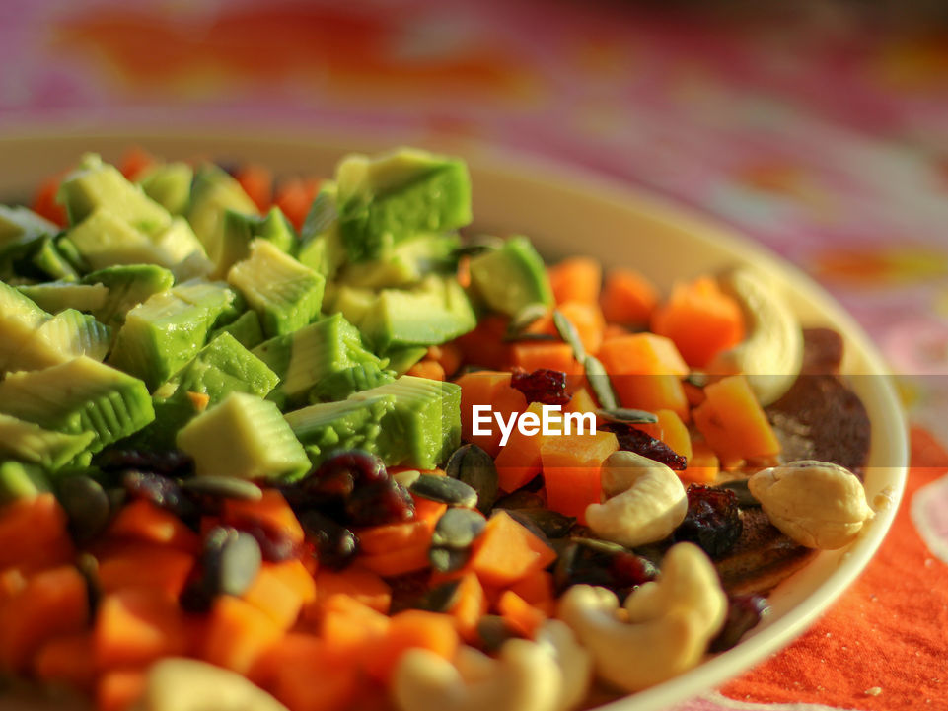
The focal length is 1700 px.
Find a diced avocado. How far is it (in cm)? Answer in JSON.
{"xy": [243, 441], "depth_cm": 26.8}
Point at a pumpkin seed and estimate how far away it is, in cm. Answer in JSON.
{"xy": [224, 488], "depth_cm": 26.2}
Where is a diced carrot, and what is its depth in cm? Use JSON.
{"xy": [143, 567], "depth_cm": 25.5}
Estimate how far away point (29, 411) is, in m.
0.27
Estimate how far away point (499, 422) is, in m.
0.30
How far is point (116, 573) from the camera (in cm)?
25.5
